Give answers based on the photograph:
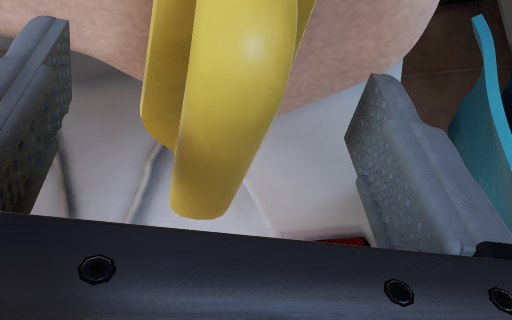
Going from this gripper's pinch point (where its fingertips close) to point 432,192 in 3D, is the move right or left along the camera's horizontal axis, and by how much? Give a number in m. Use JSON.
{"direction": "right", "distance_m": 0.053}

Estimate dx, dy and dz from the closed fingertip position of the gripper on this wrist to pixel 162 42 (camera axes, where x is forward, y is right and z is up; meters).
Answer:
(0.013, -0.023, 0.018)

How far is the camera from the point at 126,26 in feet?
0.697

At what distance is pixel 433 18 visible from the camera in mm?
867

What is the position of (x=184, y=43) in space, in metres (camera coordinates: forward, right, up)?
(0.165, -0.026, 0.042)

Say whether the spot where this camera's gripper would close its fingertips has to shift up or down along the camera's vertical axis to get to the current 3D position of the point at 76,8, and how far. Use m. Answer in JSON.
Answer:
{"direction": "up", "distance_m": 0.043}

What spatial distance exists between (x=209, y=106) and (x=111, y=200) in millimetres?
664

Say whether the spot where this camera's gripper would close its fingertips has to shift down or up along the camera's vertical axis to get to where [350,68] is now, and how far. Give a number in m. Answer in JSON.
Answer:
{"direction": "up", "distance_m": 0.022}

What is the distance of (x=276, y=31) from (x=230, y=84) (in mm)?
17

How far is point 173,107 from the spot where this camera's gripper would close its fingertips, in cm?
5.9

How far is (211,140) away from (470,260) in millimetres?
76

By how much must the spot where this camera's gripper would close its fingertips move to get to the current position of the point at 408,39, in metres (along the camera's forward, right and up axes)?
(0.065, 0.084, 0.033)

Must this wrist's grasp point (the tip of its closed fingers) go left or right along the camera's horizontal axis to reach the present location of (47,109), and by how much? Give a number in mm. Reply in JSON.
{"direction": "left", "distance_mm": 44}

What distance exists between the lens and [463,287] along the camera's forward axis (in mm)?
71

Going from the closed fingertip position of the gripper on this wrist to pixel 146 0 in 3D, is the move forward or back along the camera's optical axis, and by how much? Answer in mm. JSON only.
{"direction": "forward", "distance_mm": 46}

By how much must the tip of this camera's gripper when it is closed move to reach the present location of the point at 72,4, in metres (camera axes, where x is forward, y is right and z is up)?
(0.050, -0.070, 0.044)

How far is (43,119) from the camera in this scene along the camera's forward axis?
0.389ft

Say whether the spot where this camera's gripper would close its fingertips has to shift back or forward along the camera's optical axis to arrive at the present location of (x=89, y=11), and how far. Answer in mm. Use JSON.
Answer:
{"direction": "forward", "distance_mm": 54}

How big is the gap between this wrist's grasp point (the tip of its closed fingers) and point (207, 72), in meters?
0.040

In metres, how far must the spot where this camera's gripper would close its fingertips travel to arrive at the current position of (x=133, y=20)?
0.083
